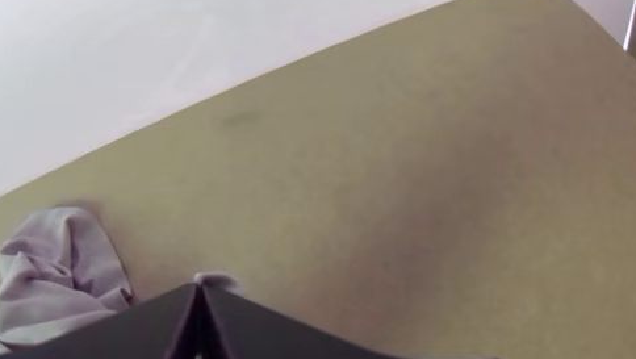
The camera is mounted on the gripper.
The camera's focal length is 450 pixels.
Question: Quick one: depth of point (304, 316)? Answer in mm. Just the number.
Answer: 247

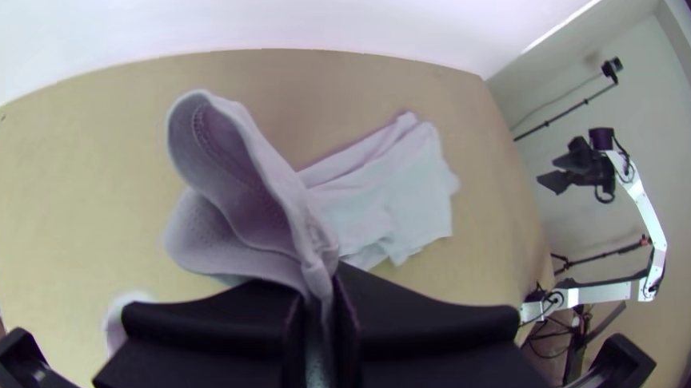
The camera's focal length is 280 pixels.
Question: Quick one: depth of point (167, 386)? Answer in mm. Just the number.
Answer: 27

